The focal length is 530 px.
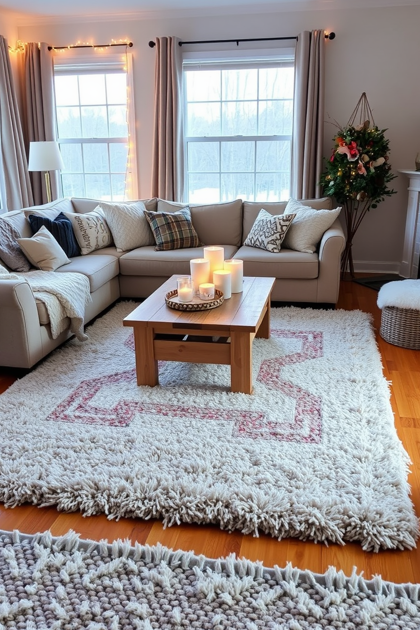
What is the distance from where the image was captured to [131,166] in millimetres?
5480

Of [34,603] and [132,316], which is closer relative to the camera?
[34,603]

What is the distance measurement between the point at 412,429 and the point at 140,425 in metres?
1.28

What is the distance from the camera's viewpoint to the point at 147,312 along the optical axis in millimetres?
2905

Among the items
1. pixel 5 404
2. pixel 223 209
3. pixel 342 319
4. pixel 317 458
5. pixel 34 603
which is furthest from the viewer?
pixel 223 209

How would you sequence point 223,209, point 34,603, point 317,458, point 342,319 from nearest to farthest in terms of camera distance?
point 34,603 → point 317,458 → point 342,319 → point 223,209

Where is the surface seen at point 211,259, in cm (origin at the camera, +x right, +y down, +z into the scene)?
(1, -34, 322)

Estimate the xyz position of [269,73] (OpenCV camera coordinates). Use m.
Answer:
(0.57, -2.32, 5.10)

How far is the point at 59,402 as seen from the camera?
2.76 m

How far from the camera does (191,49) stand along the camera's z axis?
16.6ft

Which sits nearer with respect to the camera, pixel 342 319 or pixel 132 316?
pixel 132 316

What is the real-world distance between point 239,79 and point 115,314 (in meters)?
2.69

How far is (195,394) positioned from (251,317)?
1.64ft

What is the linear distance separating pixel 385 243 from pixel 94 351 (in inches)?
130

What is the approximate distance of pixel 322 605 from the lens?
1.58 meters

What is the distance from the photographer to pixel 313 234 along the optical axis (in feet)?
14.2

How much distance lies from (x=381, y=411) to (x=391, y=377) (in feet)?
1.65

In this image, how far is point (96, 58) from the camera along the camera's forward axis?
525 cm

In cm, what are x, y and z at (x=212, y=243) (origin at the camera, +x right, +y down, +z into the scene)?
(2, -64, 479)

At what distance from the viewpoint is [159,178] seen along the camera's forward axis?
5.29m

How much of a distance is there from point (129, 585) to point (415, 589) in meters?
0.87

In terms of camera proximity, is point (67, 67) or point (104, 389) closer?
point (104, 389)

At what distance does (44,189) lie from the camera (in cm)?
551
